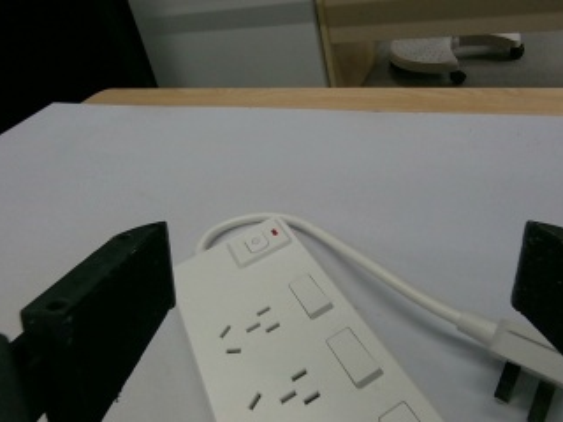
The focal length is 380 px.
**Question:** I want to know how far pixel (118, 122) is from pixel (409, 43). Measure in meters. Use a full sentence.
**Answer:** The distance of pixel (118, 122) from pixel (409, 43) is about 1.638 m.

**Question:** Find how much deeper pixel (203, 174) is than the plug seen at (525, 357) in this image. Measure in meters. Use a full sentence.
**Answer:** The depth gap between the plug seen at (525, 357) and the farther pixel (203, 174) is 0.227 m.

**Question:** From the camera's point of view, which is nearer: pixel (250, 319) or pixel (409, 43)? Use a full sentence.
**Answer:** In the depth comparison of pixel (250, 319) and pixel (409, 43), the closer one is pixel (250, 319).

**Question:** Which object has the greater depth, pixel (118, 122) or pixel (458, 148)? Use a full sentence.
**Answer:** Between pixel (458, 148) and pixel (118, 122), the one that lies farther from the camera is pixel (118, 122).

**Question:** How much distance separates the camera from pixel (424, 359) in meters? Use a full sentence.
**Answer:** From the viewpoint of this photo, pixel (424, 359) is 0.194 m away.

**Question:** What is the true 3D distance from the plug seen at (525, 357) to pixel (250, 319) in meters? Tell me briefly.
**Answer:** Straight-line distance, the plug seen at (525, 357) to pixel (250, 319): 0.132 m.

